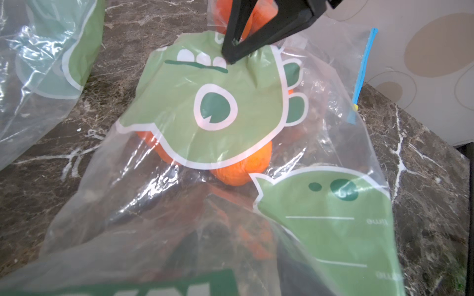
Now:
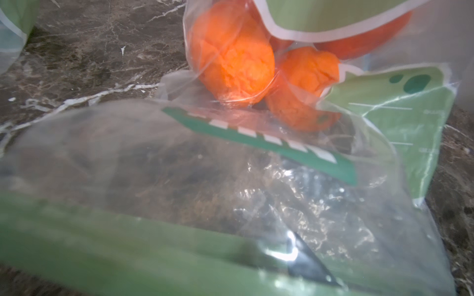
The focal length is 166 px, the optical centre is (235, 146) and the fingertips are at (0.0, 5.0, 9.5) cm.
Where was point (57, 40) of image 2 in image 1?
[105, 79]
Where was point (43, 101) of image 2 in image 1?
[99, 131]
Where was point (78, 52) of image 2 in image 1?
[121, 89]
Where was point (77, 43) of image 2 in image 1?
[120, 81]
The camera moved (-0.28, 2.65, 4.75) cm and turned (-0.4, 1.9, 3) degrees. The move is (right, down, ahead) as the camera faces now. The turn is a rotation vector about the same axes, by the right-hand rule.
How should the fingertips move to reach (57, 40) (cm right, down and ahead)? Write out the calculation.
In image 1: (105, 79)
Lens distortion: small
Without the rotation = (105, 79) rotated by (0.4, -1.9, -3) degrees = (92, 83)
Parallax in y = 83 - 40 = 43 px
Pixels from centre = 83 - 146 = -63 px
Depth = (focal length * move down - pixels from centre * move ahead) / parallax = (166 * 2.65 - (-63) * 4.75) / 43 = (439.9 - (-299.25)) / 43 = 739.15 / 43 = 17.2 cm
Right of the camera ≈ -18.4 cm
Down from the camera ≈ -10.3 cm
Offset = (right, down, depth) - fingertips = (-18.4, -10.3, 17.2) - (0.0, 5.0, 9.5) = (-18.4, -15.3, 7.7) cm
Would the fingertips close on that exact spot? no
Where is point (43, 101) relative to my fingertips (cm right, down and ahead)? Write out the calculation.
In image 1: (99, 131)
Lens distortion: small
Without the rotation = (99, 131) rotated by (0.4, -1.9, -3) degrees = (89, 137)
Parallax in x = 89 - 43 = 46 px
Pixels from centre = 89 - 235 = -146 px
Depth = (focal length * move right - pixels from centre * move ahead) / parallax = (166 * (-0.28) - (-146) * 4.75) / 46 = (-46.48 - (-693.5)) / 46 = 647.02 / 46 = 14.1 cm
Right of the camera = (x - centre x) * depth / focal length = (43 - 235) * 14.1 / 166 = -16.3 cm
Down from the camera = (y - centre y) * depth / focal length = (101 - 146) * 14.1 / 166 = -3.8 cm
Offset = (right, down, depth) - fingertips = (-16.3, -3.8, 14.1) - (0.0, 5.0, 9.5) = (-16.3, -8.8, 4.6) cm
Would the fingertips close on that exact spot? no
